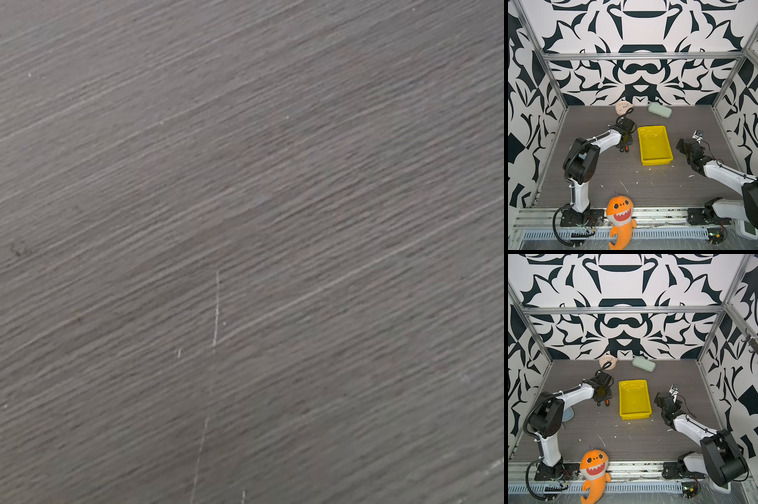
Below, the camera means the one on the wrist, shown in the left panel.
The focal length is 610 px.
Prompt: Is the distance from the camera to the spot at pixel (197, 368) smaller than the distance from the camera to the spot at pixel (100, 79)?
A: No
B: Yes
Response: B

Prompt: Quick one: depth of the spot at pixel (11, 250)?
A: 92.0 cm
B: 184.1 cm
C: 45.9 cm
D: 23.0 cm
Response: D

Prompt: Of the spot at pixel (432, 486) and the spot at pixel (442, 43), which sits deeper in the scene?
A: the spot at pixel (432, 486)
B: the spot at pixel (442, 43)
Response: B

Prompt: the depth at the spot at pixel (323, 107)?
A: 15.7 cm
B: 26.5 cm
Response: B

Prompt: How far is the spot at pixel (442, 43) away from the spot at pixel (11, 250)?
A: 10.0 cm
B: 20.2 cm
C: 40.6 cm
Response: B

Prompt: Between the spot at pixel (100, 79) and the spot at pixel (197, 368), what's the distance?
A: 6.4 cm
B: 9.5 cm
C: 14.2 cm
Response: C

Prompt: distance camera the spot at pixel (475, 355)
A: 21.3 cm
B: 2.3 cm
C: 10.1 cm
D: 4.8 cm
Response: A

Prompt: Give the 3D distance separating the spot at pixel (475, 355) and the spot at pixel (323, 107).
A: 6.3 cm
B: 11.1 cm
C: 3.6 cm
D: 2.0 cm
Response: B

